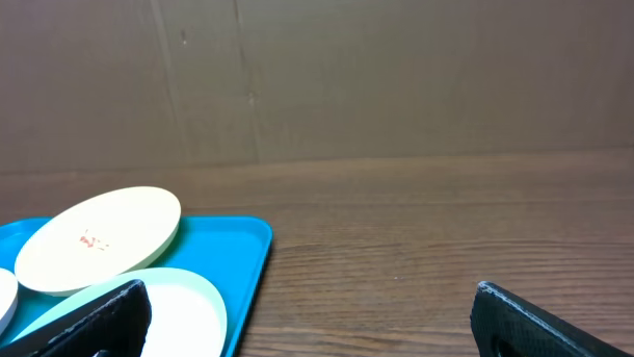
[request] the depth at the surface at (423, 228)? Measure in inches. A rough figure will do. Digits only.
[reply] 17
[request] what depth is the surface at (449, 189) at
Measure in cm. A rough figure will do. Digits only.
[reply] 52
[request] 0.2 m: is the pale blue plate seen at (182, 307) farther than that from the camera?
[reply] Yes
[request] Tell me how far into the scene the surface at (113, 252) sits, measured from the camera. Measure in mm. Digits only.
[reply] 409
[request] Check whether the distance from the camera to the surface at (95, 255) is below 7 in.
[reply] No
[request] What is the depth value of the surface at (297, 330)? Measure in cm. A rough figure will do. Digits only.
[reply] 30
